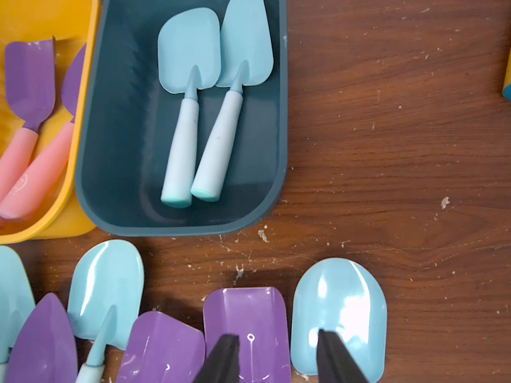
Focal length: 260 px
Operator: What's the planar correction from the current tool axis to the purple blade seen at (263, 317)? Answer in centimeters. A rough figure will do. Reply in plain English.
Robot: The sideways and vertical offset from the gripper's axis to the purple blade seen at (263, 317) is 1 centimeter left and 9 centimeters down.
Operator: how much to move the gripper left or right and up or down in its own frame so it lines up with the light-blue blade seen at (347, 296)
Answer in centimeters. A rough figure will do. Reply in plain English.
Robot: In the gripper's frame, pointing the fingers straight at the light-blue blade seen at (347, 296) calls for a shift of 6 centimeters right and 7 centimeters down.
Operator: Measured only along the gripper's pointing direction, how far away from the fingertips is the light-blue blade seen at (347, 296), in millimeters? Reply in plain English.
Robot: Along the tool axis, the light-blue blade seen at (347, 296) sits beyond the tool tip by 93 millimeters.
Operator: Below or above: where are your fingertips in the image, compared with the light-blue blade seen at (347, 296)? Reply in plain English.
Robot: In the image, the fingertips are below the light-blue blade seen at (347, 296).
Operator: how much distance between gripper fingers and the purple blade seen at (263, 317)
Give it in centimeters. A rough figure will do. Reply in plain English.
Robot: The straight-line distance between the gripper tips and the purple blade seen at (263, 317) is 12 centimeters.
